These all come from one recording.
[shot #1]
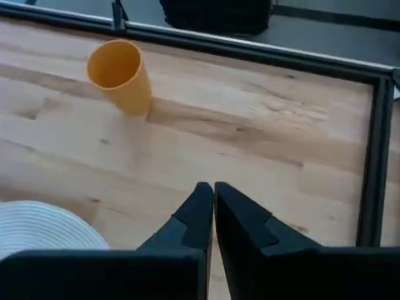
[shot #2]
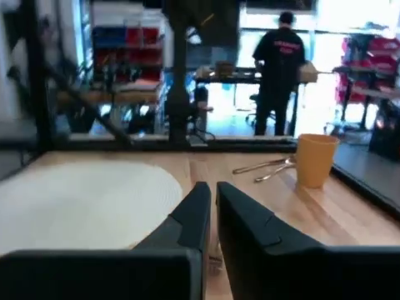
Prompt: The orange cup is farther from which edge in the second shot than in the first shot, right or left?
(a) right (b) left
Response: b

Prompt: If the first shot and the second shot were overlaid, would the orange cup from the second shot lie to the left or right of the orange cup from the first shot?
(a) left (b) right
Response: b

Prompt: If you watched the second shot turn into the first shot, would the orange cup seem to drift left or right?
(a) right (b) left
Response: b

